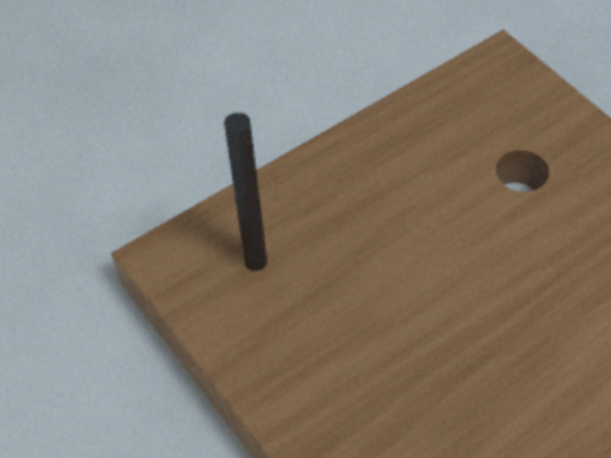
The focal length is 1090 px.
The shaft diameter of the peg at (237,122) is 0.6 centimetres.
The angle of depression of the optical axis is 54 deg.
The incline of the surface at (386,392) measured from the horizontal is 0 deg.
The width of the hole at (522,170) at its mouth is 1.4 centimetres.
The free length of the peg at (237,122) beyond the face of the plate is 5.3 centimetres.
